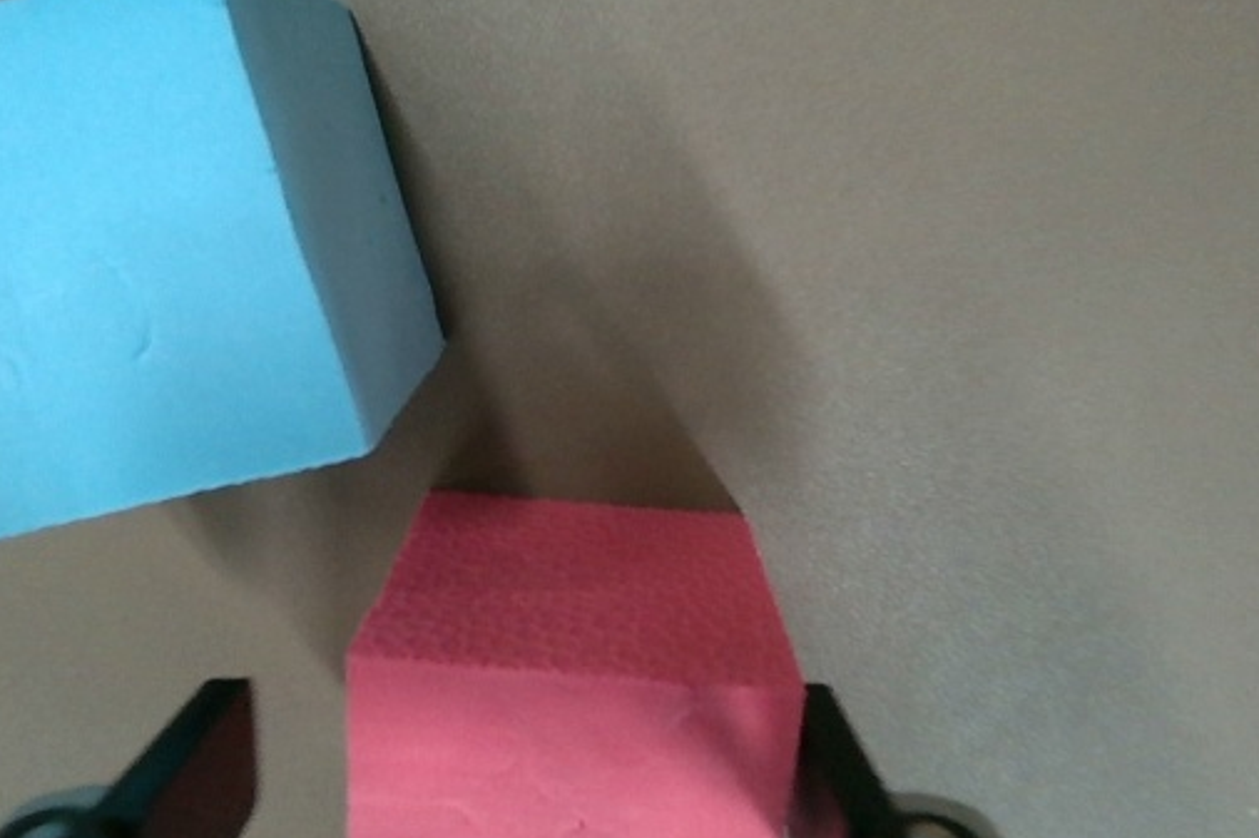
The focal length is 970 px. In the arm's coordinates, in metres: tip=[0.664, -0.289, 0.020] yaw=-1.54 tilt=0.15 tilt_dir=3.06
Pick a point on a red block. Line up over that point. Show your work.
Red block: at (578, 685)
Spot straight below the gripper: (517, 743)
Error right in the picture: about 0.011 m
Error up in the picture: about 0.032 m
Picture right, in the arm's axes = (cos(yaw), sin(yaw)) = (cos(-1.54), sin(-1.54)) = (0.031, -1.000)
Picture up, in the arm's axes = (-sin(yaw), cos(yaw)) = (1.000, 0.031)
Move = error right * picture right + error up * picture up = 0.011 * (0.031, -1.000) + 0.032 * (1.000, 0.031) = (0.032, -0.010) m
Target = tip + move = (0.664, -0.289) + (0.032, -0.010) = (0.696, -0.299) m
Length of the move = sqrt(0.032^2 + (-0.010)^2) = 0.034 m
Lined up before moving (within 0.02 m)? 0.034 >= 0.02, so no
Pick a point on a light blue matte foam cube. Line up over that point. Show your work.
Light blue matte foam cube: at (90, 212)
Spot straight below the gripper: (517, 743)
Error right in the picture: about -0.043 m
Error up in the picture: about 0.092 m
Picture right, in the arm's axes = (cos(yaw), sin(yaw)) = (cos(-1.54), sin(-1.54)) = (0.031, -1.000)
Picture up, in the arm's axes = (-sin(yaw), cos(yaw)) = (1.000, 0.031)
Move = error right * picture right + error up * picture up = -0.043 * (0.031, -1.000) + 0.092 * (1.000, 0.031) = (0.091, 0.046) m
Target = tip + move = (0.664, -0.289) + (0.091, 0.046) = (0.755, -0.243) m
Length of the move = sqrt(0.091^2 + 0.046^2) = 0.102 m
Lined up before moving (within 0.02 m)? 0.102 >= 0.02, so no
